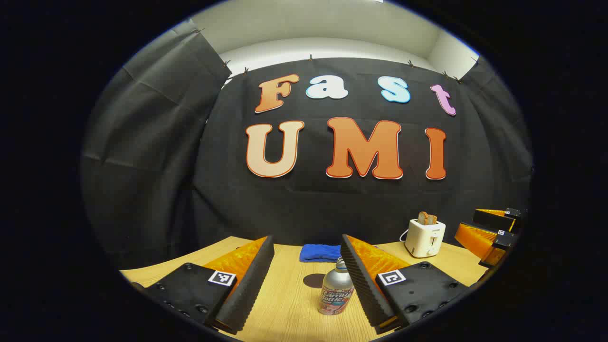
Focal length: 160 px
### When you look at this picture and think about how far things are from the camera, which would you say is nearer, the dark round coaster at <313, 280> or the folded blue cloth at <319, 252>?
dark round coaster

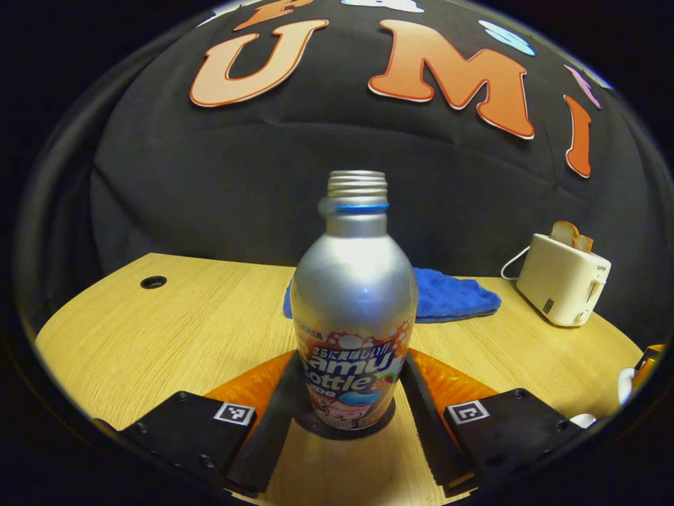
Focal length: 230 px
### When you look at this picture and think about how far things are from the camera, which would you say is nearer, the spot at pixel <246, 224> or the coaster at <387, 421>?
coaster at <387, 421>

